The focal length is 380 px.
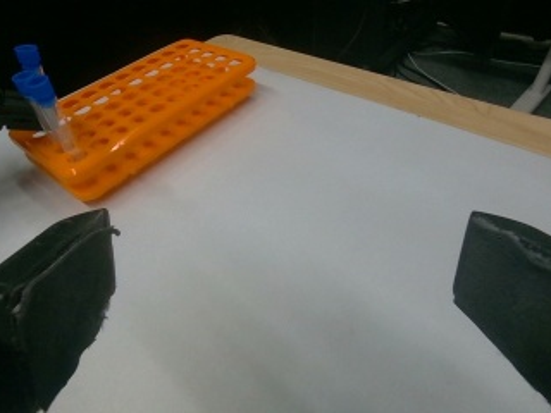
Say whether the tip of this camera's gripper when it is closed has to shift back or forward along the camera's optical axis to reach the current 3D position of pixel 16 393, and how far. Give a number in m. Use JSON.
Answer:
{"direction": "back", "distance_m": 0.055}

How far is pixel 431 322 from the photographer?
0.241 meters

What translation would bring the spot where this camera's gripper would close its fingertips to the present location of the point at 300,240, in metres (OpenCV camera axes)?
(0.019, 0.020, 0.179)

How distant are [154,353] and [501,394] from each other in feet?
0.658

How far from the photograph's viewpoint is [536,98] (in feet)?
4.800

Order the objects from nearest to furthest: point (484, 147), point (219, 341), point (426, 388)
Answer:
point (426, 388) < point (219, 341) < point (484, 147)

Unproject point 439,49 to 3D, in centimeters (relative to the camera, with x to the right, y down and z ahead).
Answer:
(79.1, -76.3, 186.8)

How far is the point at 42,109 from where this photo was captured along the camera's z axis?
10.34 inches

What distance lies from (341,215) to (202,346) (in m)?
0.148

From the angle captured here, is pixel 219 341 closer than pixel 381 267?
Yes

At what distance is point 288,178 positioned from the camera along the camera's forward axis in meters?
0.344

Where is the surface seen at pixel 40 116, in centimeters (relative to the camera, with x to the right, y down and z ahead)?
(-18.1, -7.0, 27.2)

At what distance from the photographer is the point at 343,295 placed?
25.7 cm

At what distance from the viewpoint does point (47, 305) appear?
61mm

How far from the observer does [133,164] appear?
1.114 ft

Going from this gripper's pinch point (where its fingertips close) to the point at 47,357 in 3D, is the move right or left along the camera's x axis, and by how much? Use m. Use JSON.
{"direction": "left", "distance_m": 0.039}

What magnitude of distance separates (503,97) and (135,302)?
170.4 centimetres

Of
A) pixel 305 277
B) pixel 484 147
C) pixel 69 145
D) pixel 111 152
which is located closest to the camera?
pixel 305 277

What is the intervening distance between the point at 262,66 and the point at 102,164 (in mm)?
317

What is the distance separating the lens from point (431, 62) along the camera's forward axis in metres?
1.788

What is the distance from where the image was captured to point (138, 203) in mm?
330

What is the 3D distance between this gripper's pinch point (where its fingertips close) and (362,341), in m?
0.153

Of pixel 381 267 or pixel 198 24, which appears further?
pixel 198 24

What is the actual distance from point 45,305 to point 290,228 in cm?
24.6

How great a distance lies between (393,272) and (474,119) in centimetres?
25.0

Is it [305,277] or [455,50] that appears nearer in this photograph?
[305,277]

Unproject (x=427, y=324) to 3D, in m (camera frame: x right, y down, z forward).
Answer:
(0.094, 0.073, 0.240)
